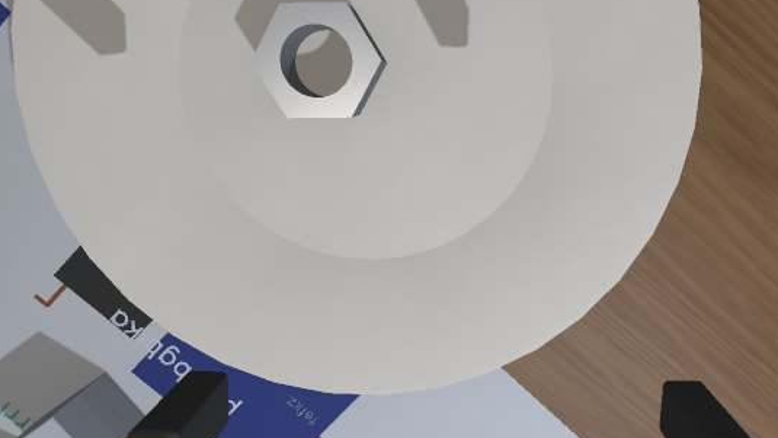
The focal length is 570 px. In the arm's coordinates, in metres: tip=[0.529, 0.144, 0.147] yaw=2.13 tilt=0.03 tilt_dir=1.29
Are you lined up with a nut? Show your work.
Nut: pixel (285, 50)
Spot straight below the gripper: (445, 253)
Error right in the picture ≈ -0.057 m
Error up in the picture ≈ 0.076 m
Picture right, in the arm's axes = (cos(yaw), sin(yaw)) = (cos(2.13), sin(2.13)) = (-0.531, 0.848)
Picture up, in the arm's axes = (-sin(yaw), cos(yaw)) = (-0.848, -0.531)
Move = error right × picture right + error up × picture up = -0.057 × (-0.531, 0.848) + 0.076 × (-0.848, -0.531) = (-0.034, -0.089) m
Target = tip + move = (0.529, 0.144) + (-0.034, -0.089) = (0.495, 0.055) m
Distance to move = √((-0.034)² + (-0.089)²) = 0.095 m
Lined up (within 0.02 m)? 0.095 ≥ 0.02, so no
